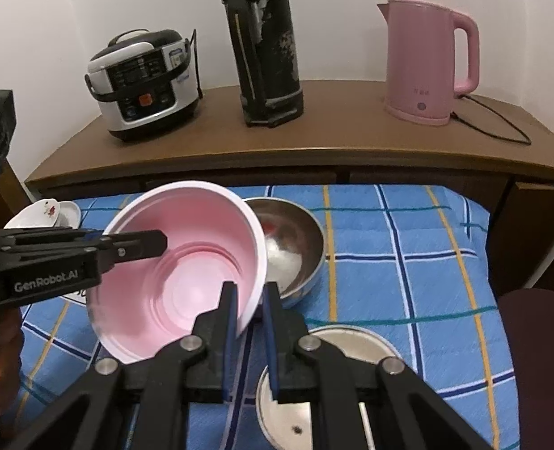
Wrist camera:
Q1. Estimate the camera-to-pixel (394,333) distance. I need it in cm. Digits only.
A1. 22.7

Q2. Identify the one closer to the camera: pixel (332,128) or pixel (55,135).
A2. pixel (332,128)

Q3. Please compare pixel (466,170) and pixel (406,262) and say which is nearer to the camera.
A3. pixel (406,262)

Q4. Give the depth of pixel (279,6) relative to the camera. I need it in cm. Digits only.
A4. 32.5

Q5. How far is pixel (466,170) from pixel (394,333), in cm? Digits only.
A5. 32.0

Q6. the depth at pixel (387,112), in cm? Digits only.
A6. 47.4

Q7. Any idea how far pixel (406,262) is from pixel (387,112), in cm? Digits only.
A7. 33.0

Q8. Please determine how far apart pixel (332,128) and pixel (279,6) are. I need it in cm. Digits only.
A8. 22.3

